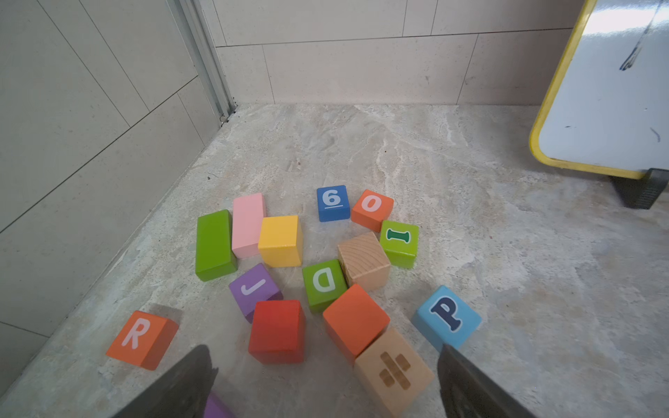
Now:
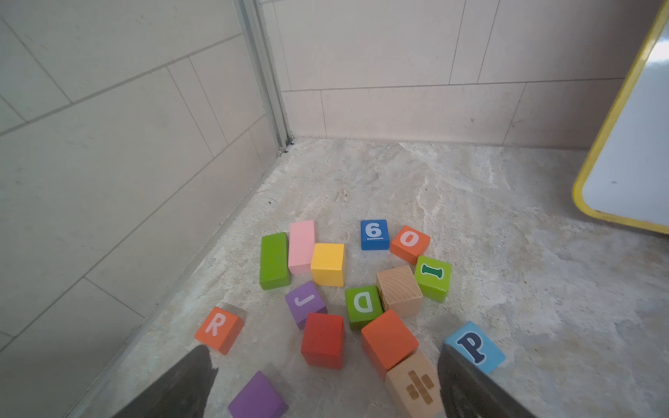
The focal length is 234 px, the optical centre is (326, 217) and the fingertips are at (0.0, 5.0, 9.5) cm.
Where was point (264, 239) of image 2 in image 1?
[201, 220]
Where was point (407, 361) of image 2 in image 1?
[378, 341]
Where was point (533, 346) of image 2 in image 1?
[504, 302]
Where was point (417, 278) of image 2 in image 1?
[383, 245]
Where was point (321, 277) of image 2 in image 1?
[274, 257]
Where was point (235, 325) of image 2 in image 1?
[165, 330]
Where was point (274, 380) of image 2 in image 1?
[220, 391]
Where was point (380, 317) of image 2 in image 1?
[344, 294]
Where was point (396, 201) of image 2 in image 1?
[355, 165]
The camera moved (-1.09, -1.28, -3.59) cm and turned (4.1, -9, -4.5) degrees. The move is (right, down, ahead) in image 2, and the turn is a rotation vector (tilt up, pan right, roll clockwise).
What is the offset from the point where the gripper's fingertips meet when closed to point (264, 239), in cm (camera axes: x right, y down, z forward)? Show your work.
In image 1: (201, 220)
Lens distortion: small
Without the rotation = (201, 220) rotated by (-4.1, 9, 4.5) degrees = (244, 228)
Shift in x = 244 - 264 = -20 px
Pixels from centre = 244 - 326 = -82 px
Depth = (focal length × move right - pixels from centre × move ahead) / shift = (234 × (-1.09) - (-82) × (-3.59)) / (-20) = (-255.06 - 294.38) / (-20) = -549.44 / (-20) = 27.5 cm
Right of the camera = (x - centre x) × depth / focal length = (264 - 326) × 27.5 / 234 = -7.3 cm
Down from the camera = (y - centre y) × depth / focal length = (239 - 217) × 27.5 / 234 = 2.6 cm
From the fingertips = (right, down, depth) - fingertips = (-7.3, 2.6, 27.5) - (0.0, 5.0, 9.5) = (-7.3, -2.4, 18.0) cm
Between the fingers? no
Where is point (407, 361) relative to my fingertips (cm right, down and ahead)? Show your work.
In image 1: (378, 341)
Lens distortion: small, but non-square pixels can throw off triangulation
Depth ≈ 15.5 cm
Right of the camera ≈ 5.4 cm
Down from the camera ≈ 8.9 cm
From the fingertips = (right, down, depth) - fingertips = (5.4, 8.9, 15.5) - (0.0, 5.0, 9.5) = (5.4, 3.9, 6.0) cm
Between the fingers? no
